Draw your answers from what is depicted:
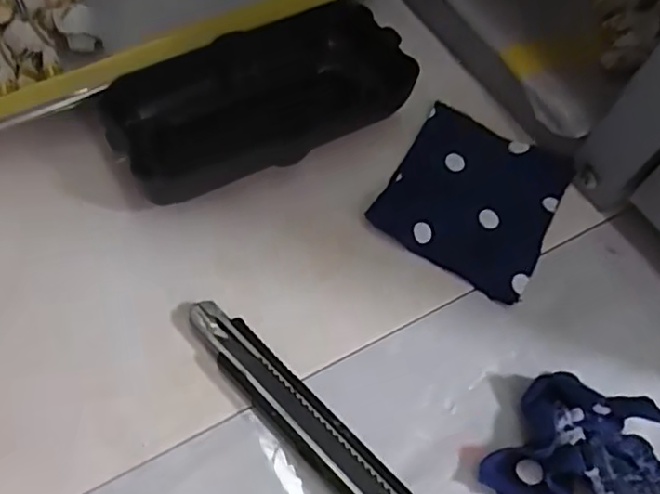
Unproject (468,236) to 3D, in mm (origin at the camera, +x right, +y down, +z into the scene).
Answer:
(49, -4, 228)

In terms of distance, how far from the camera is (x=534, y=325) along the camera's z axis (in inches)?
8.42

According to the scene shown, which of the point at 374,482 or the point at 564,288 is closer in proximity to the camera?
the point at 374,482

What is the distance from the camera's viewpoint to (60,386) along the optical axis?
0.181 m

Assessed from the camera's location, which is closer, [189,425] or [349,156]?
[189,425]

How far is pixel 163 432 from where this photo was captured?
0.595 feet

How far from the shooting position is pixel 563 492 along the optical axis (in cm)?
17.9

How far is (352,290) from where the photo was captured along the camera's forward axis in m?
0.211

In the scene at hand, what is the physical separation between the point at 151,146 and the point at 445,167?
115 millimetres

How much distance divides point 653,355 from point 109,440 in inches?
6.95

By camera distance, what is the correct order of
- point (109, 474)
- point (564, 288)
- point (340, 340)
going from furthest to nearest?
point (564, 288)
point (340, 340)
point (109, 474)

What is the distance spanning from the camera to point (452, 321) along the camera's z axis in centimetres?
21.1

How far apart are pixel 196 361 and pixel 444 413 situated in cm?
8.0

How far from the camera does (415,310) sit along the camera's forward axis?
0.693 feet

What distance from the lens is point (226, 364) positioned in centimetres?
18.7

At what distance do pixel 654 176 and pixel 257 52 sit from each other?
0.146m

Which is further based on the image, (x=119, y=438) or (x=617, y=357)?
(x=617, y=357)

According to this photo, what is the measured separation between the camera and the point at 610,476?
17.6 centimetres

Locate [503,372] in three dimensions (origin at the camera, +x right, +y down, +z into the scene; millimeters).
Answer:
(55, 41, 204)

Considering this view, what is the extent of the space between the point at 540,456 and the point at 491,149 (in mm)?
119

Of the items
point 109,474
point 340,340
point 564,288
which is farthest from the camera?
point 564,288

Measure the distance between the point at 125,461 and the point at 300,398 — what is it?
0.056 metres

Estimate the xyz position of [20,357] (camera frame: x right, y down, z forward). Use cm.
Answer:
(-9.9, 3.5, 18.5)
